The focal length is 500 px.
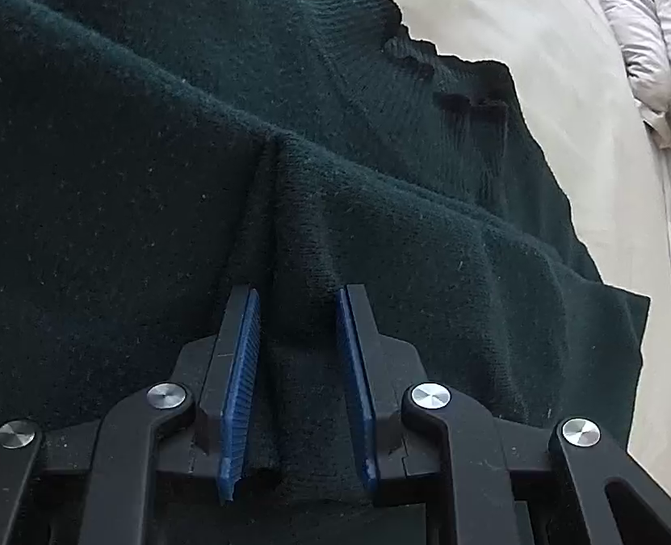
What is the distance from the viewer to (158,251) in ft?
0.38

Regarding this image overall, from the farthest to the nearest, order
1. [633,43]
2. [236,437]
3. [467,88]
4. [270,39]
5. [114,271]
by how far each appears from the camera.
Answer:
[633,43] → [467,88] → [270,39] → [114,271] → [236,437]

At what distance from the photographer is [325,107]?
16.8 cm

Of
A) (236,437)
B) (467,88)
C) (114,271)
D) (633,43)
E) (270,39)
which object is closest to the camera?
(236,437)

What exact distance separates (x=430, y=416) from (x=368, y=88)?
0.15m

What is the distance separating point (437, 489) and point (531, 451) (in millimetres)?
16

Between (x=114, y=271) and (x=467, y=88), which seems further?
(x=467, y=88)

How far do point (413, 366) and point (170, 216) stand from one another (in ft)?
0.23

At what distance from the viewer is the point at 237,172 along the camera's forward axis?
12.7 cm

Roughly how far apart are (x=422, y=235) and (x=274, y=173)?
5.7 cm

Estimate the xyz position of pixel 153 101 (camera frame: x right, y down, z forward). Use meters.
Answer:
(-0.045, -0.041, 0.108)

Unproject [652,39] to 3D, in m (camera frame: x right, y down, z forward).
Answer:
(0.718, -0.465, 0.823)

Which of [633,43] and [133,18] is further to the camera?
[633,43]

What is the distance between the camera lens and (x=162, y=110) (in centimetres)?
11.0

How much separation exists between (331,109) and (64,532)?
0.507ft

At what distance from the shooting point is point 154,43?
4.83 inches

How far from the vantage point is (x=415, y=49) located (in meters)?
0.21

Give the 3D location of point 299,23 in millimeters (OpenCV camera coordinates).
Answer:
(-13, -94, 167)

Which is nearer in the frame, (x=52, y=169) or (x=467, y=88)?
(x=52, y=169)

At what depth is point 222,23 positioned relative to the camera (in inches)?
5.59

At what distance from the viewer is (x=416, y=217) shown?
6.31 inches

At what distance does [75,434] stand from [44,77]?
0.08 meters

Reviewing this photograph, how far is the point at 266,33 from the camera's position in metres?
0.15
